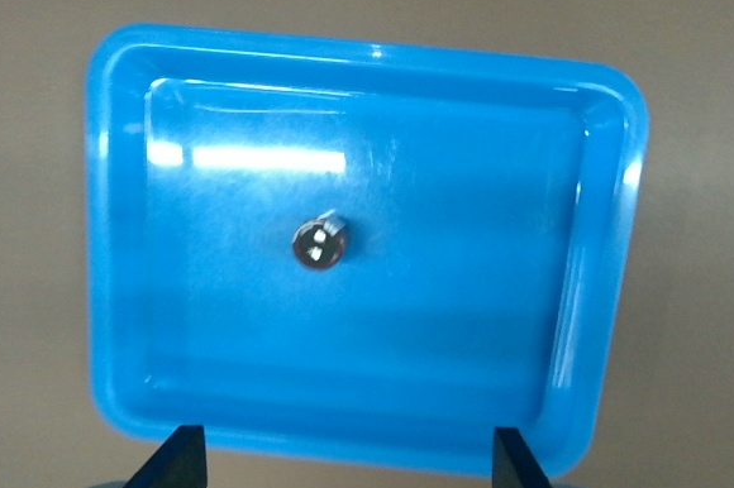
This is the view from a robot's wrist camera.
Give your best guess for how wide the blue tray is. 333mm.
